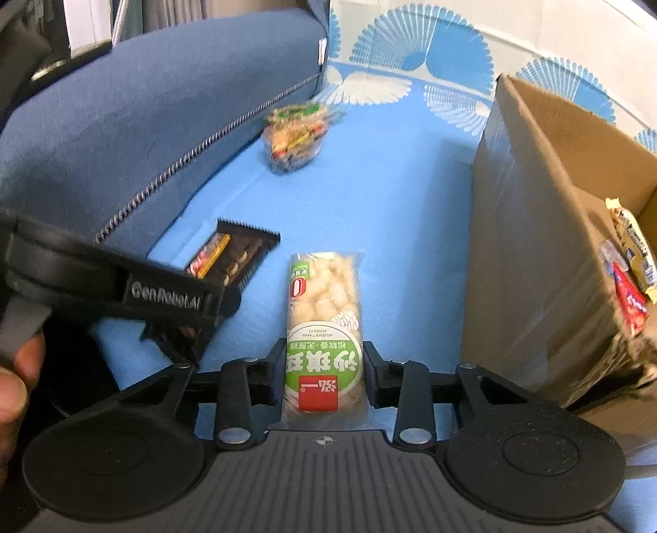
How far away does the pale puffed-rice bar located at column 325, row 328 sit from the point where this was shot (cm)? The depth is 13.1 cm.
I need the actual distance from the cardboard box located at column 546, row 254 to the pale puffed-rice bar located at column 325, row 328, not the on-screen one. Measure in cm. The distance is about 9.8 cm.
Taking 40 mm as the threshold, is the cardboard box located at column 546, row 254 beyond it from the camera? Yes.
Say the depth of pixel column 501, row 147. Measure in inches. Its depth is about 7.7 in.
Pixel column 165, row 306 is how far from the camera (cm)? Its depth is about 10.1 cm.
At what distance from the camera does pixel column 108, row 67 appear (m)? I'd estimate 0.162 m.
